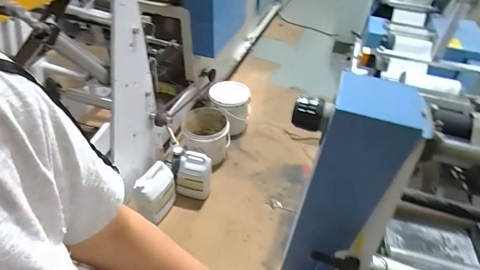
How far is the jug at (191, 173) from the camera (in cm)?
152.0
